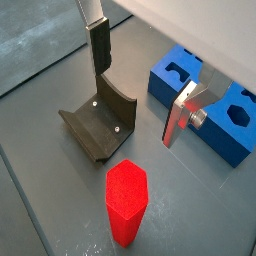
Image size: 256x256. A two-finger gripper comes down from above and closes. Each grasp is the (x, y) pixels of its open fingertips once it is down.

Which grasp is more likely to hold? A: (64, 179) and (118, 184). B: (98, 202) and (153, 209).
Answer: B

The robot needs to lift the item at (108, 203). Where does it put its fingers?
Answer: [[97, 197], [155, 204]]

